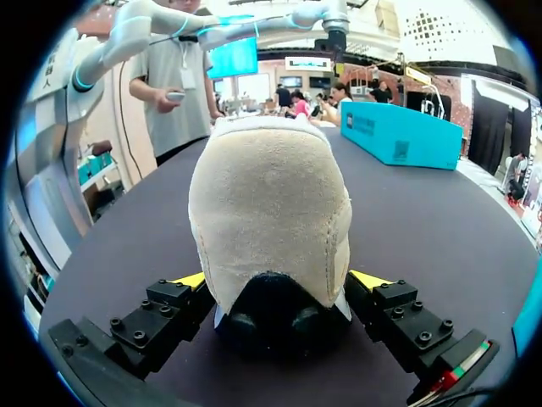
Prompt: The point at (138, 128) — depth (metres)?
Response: That's 1.776 m.

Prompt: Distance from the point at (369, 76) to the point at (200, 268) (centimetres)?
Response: Roughly 656.4 cm.

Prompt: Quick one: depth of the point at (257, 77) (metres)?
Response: The camera is 4.787 m from the point at (257, 77).

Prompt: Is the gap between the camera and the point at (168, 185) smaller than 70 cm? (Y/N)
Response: Y.

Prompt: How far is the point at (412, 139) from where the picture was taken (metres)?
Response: Depth: 0.312 m.

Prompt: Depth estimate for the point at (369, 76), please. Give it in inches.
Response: Depth: 162.0 in.

